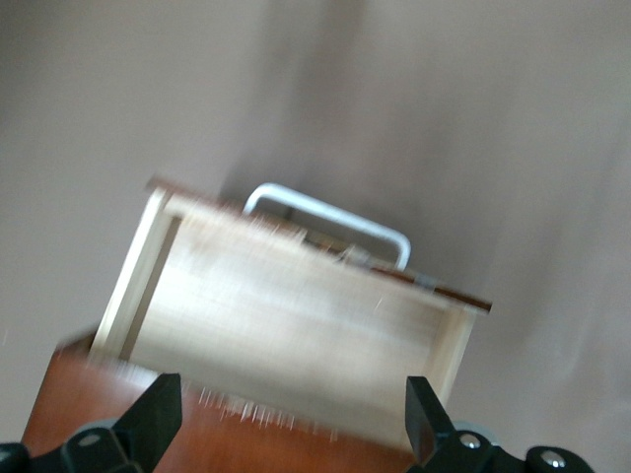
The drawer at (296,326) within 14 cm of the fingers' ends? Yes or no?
no
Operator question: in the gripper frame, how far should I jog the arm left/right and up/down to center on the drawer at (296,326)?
left 1.3 cm, then down 4.7 cm
